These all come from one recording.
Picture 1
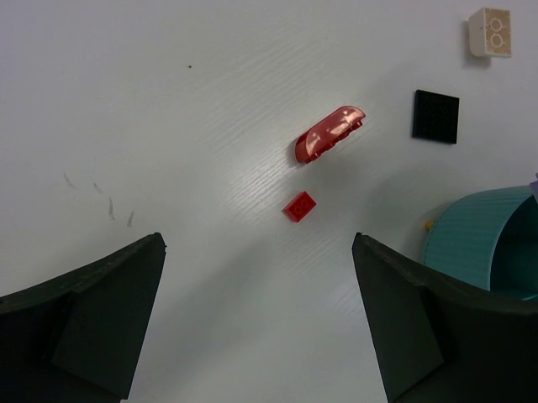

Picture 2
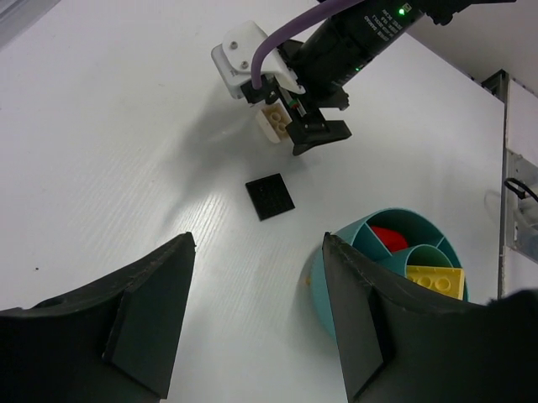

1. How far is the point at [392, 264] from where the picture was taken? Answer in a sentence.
The estimated depth of the point at [392, 264] from the camera is 30.5 cm.
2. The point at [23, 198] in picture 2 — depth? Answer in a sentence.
Along the camera's viewing axis, the point at [23, 198] in picture 2 is 29.9 cm out.
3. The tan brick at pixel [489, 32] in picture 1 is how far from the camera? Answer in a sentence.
The camera depth at the tan brick at pixel [489, 32] in picture 1 is 32.2 cm.
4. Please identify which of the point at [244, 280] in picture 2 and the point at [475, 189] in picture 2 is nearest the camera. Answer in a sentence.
Between the point at [244, 280] in picture 2 and the point at [475, 189] in picture 2, the one closer to the camera is the point at [244, 280] in picture 2.
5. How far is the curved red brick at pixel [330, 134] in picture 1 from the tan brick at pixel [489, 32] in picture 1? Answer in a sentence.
The curved red brick at pixel [330, 134] in picture 1 and the tan brick at pixel [489, 32] in picture 1 sit about 20.6 cm from each other.
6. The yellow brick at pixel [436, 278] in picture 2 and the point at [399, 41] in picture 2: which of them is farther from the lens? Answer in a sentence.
Given the yellow brick at pixel [436, 278] in picture 2 and the point at [399, 41] in picture 2, the farther one from the lens is the point at [399, 41] in picture 2.
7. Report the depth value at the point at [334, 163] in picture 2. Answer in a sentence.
The point at [334, 163] in picture 2 has a depth from the camera of 44.9 cm.
